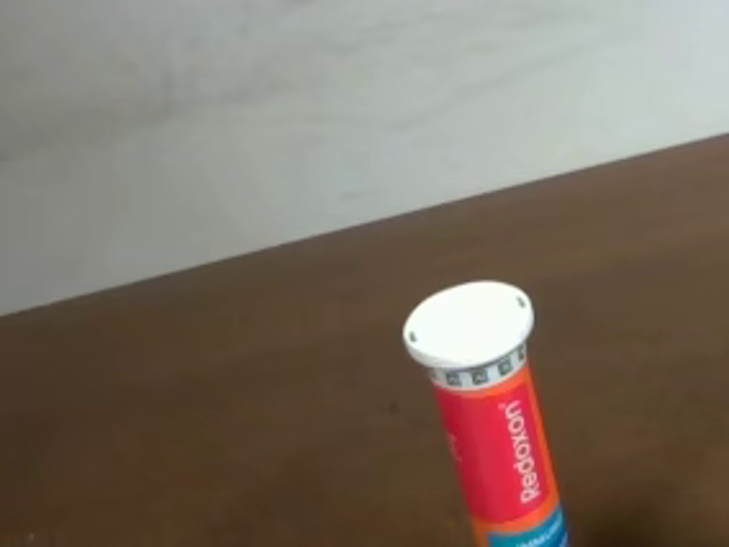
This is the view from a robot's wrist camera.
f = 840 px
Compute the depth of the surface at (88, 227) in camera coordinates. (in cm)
The distance between the lens and the surface at (88, 227) is 65.9 centimeters.
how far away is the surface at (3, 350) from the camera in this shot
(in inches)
From the lens, the surface at (3, 350) is about 24.8 inches away.
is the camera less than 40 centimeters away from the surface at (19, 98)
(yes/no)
no
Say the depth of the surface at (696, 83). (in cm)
The surface at (696, 83) sits 59.4 centimeters from the camera.
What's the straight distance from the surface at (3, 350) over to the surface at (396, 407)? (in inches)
Taking depth into account, the surface at (3, 350) and the surface at (396, 407) are 13.6 inches apart.
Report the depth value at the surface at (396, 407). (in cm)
The surface at (396, 407) is at a depth of 42.4 centimeters.
